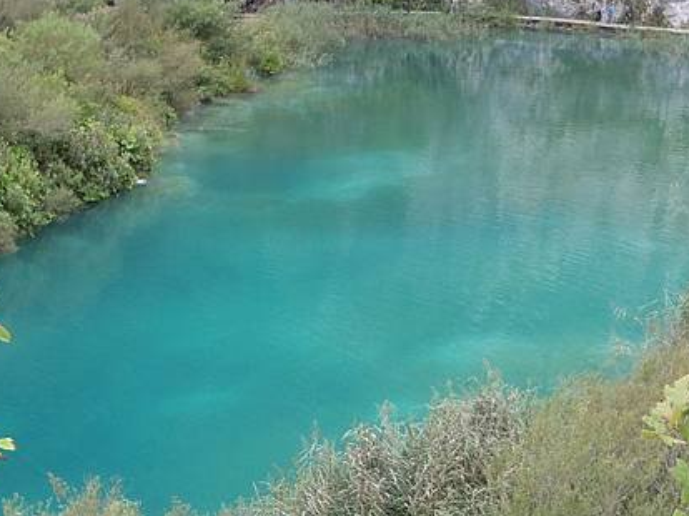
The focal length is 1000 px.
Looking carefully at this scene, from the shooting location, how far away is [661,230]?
53.6 feet

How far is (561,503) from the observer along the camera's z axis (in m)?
6.63

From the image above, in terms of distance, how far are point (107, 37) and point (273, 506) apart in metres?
17.8

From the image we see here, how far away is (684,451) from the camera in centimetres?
658

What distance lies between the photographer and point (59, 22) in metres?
20.8

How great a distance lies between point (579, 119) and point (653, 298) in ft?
39.3

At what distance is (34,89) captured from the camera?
17.1m

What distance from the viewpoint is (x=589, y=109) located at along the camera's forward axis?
84.7 feet

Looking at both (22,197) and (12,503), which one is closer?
(12,503)

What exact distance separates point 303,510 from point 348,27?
30.8 meters

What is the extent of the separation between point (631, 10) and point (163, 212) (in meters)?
29.0

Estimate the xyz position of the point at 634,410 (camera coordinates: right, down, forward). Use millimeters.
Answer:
(2233, 1171, 7604)

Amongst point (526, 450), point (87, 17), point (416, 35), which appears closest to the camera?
point (526, 450)

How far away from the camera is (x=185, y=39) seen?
83.1 ft

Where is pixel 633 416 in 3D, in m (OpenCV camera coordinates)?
(2.18, 1.20, 7.48)

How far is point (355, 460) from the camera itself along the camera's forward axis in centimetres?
767

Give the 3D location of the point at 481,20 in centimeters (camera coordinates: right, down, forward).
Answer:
(536, -925, 3922)

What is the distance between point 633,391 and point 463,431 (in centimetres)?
146

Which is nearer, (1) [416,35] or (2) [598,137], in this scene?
(2) [598,137]

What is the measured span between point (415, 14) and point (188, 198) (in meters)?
22.9

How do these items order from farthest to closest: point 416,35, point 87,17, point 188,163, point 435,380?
point 416,35 → point 87,17 → point 188,163 → point 435,380

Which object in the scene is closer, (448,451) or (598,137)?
(448,451)

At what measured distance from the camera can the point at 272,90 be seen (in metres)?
26.9
